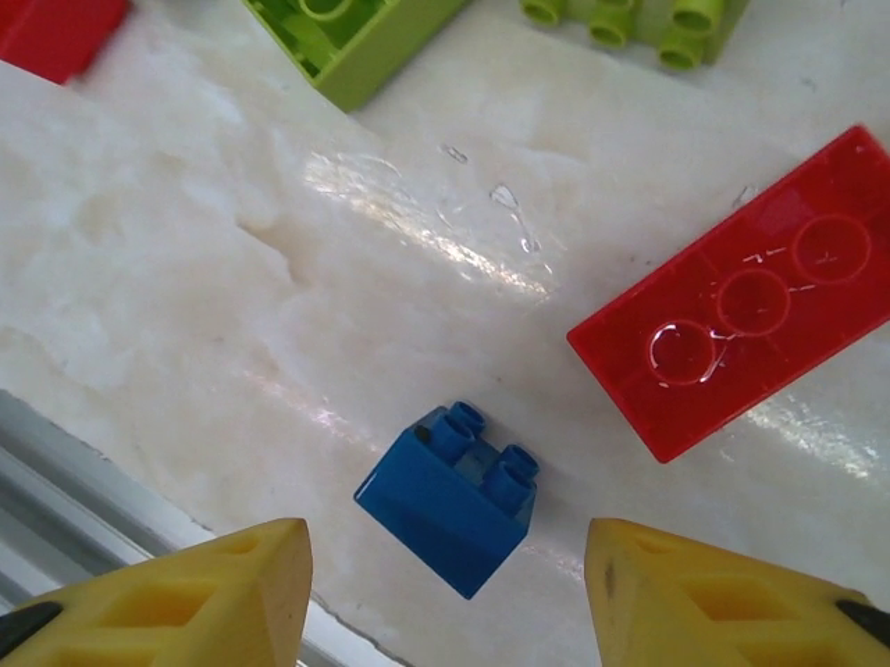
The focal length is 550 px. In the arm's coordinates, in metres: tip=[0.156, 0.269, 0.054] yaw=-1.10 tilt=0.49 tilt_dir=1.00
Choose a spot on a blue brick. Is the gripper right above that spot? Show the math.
Blue brick: pixel (455, 496)
Where the gripper would land: (467, 516)
Offset right in the image ≈ -0.003 m
Offset up in the image ≈ 0.004 m
Image right, in the arm's axes = (cos(yaw), sin(yaw)) = (cos(-1.10), sin(-1.10)) = (0.454, -0.891)
Image up, in the arm's axes = (-sin(yaw), cos(yaw)) = (0.891, 0.454)
Move = offset right · image right + offset up · image up = -0.003 · (0.454, -0.891) + 0.004 · (0.891, 0.454) = (0.002, 0.004) m
Goal = tip + move = (0.156, 0.269) + (0.002, 0.004) = (0.158, 0.273) m
Distance to move = √(0.002² + 0.004²) = 0.004 m
Lined up (within 0.02 m)? 0.004 < 0.02, so yes
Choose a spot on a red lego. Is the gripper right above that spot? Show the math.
Red lego: pixel (783, 285)
Where the gripper would land: (467, 516)
Offset right in the image ≈ 0.058 m
Offset up in the image ≈ 0.045 m
Image right, in the arm's axes = (cos(yaw), sin(yaw)) = (cos(-1.10), sin(-1.10)) = (0.454, -0.891)
Image up, in the arm's axes = (-sin(yaw), cos(yaw)) = (0.891, 0.454)
Move = offset right · image right + offset up · image up = 0.058 · (0.454, -0.891) + 0.045 · (0.891, 0.454) = (0.066, -0.031) m
Goal = tip + move = (0.156, 0.269) + (0.066, -0.031) = (0.222, 0.238) m
Distance to move = √(0.066² + (-0.031)²) = 0.073 m
Lined up (within 0.02 m)? 0.073 ≥ 0.02, so no
